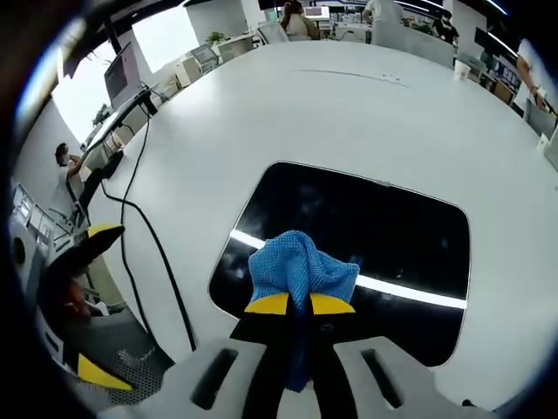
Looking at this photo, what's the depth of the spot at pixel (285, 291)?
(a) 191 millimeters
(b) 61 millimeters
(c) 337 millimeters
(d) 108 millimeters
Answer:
d
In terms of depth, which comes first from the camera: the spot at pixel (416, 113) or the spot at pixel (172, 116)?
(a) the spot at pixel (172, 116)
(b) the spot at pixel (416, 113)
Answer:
b
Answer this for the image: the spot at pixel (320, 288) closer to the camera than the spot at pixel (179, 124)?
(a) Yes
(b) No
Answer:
a
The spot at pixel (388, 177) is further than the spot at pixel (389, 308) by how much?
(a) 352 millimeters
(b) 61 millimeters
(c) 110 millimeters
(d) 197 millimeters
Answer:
b
